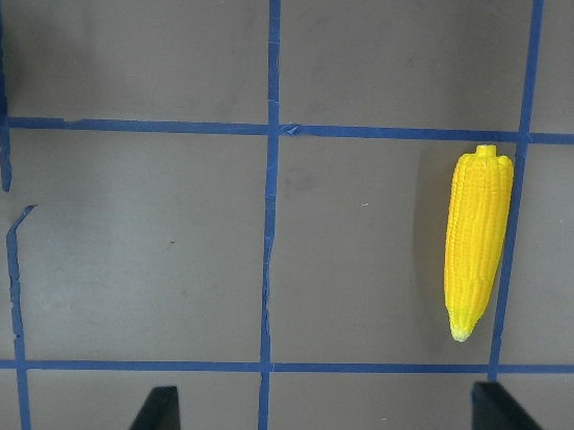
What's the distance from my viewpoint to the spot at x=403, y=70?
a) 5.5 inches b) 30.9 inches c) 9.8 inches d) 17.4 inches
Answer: d) 17.4 inches
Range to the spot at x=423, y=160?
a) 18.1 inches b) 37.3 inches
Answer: a) 18.1 inches
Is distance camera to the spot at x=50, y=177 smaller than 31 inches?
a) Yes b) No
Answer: a) Yes
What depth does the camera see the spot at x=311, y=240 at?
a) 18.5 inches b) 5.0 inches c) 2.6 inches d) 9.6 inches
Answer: a) 18.5 inches
